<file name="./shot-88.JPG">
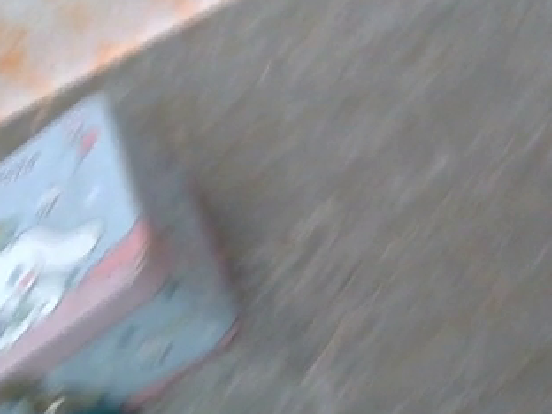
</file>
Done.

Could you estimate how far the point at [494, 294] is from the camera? Estimated at 11.0 in.
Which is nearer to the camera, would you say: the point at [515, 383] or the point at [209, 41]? The point at [515, 383] is in front.
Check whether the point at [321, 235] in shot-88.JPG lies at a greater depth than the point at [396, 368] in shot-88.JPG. yes
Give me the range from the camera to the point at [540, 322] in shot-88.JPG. About 10.3 in from the camera.
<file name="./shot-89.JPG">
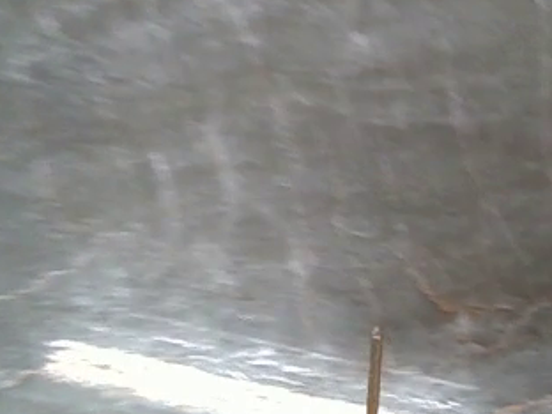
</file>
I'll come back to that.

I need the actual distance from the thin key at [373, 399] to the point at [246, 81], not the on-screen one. That's roughly 2.8 in.
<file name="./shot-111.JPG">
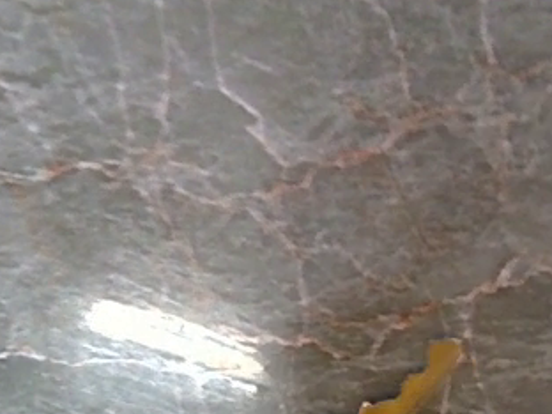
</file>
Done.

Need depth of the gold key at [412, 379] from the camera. 3.4 in from the camera.
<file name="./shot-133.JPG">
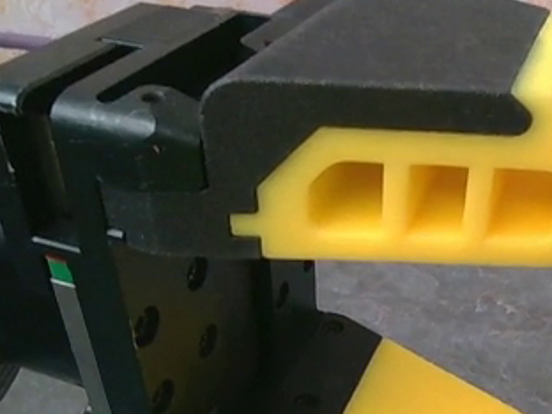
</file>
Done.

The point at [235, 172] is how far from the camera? I'd say 3.5 in.
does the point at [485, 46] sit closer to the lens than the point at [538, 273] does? yes
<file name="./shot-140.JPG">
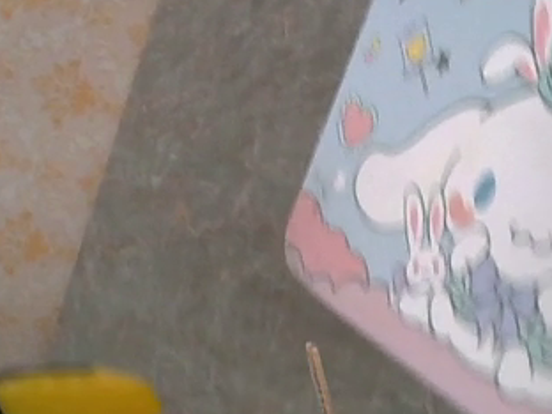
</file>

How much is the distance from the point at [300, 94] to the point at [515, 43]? Straight line: 8.9 in.
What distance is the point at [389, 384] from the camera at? About 10.6 in.
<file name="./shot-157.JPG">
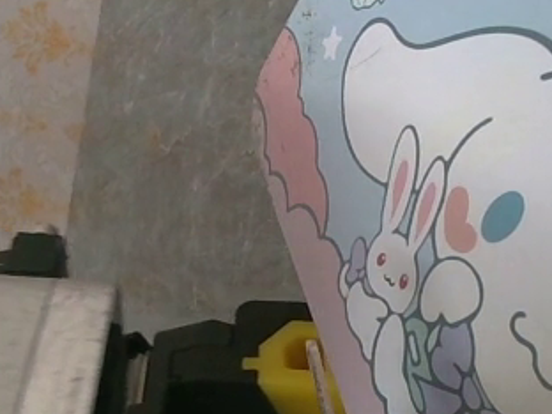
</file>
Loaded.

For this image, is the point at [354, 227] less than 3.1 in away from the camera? no
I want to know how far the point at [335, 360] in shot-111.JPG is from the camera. 3.5 in from the camera.
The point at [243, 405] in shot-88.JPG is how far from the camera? I'd estimate 12.5 in.
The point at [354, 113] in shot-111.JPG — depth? Maybe 3.2 in.
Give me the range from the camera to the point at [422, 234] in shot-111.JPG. Maybe 3.3 in.
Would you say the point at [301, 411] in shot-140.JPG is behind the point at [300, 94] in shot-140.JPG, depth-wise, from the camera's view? no
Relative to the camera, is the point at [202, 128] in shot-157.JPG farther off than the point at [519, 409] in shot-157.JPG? yes
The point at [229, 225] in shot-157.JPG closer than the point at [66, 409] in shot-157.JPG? no
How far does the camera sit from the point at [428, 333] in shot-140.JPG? That's 6.2 in.
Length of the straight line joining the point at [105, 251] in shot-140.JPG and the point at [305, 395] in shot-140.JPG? Around 11.6 in, point to point.
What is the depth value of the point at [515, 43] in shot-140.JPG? That's 6.2 in.
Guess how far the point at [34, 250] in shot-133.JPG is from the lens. Looks like 4.3 in.
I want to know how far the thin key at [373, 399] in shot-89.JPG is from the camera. Estimated at 5.6 in.
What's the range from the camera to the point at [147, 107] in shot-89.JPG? Looks like 5.8 in.
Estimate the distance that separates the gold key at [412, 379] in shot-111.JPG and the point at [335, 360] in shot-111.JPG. Approximately 0.4 in.
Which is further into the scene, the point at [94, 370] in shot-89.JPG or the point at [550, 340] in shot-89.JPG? Probably the point at [94, 370] in shot-89.JPG.
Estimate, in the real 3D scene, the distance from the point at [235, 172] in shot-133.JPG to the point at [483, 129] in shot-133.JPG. Around 1.2 in.
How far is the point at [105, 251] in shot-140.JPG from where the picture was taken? About 22.2 in.
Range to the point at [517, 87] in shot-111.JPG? Roughly 3.0 in from the viewpoint.
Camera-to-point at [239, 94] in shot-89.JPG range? About 5.6 in from the camera.
